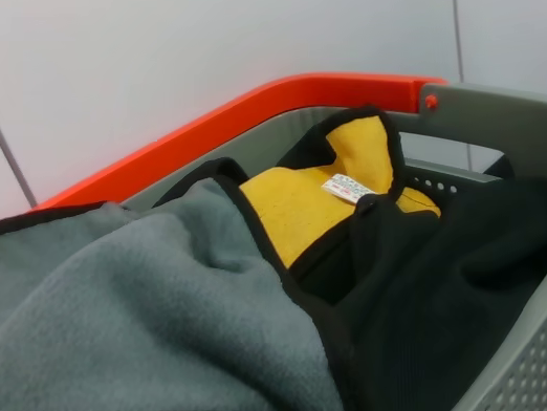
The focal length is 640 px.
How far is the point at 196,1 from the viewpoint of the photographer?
0.383 metres

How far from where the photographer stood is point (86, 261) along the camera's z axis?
0.217 meters

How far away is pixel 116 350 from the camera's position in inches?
7.85

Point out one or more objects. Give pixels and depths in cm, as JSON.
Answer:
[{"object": "grey fleece cloth", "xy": [114, 307], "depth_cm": 20.8}, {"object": "dark cloth", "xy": [449, 256], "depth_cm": 25.7}, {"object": "white tag", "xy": [351, 189], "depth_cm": 35.4}, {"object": "yellow-orange towel", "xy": [302, 203], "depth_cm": 33.3}]

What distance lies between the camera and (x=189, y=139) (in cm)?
40.1

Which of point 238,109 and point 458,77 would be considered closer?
point 238,109

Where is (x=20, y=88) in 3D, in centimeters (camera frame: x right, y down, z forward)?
(-12.9, -6.0, 33.1)

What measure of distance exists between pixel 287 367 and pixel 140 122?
0.229 meters

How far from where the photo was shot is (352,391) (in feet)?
0.648

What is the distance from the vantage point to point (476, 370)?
23.1 cm

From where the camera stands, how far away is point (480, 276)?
0.250 meters

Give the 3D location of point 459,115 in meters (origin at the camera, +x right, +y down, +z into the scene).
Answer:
(0.109, -0.053, 0.374)

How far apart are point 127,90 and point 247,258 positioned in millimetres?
144

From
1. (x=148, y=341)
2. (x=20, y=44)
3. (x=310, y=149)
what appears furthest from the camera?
(x=310, y=149)

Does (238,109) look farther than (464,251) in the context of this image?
Yes

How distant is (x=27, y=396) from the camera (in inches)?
7.24

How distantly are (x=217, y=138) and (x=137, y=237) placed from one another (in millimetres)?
194

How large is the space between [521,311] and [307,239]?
10.5cm
